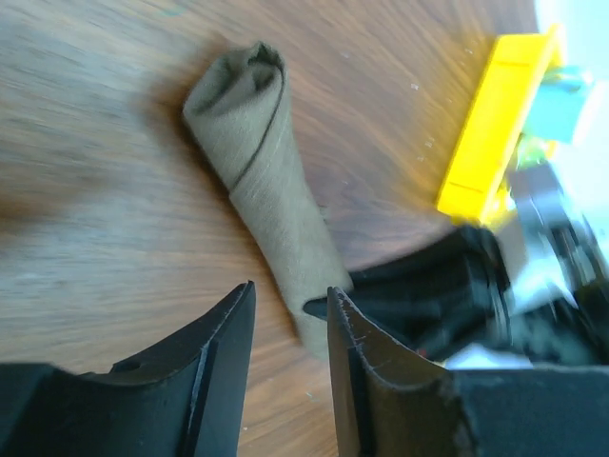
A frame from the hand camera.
**Question:** Say whether the cloth @ [238, 114] is less than 0.05 m from the pincer tips.
**Answer:** No

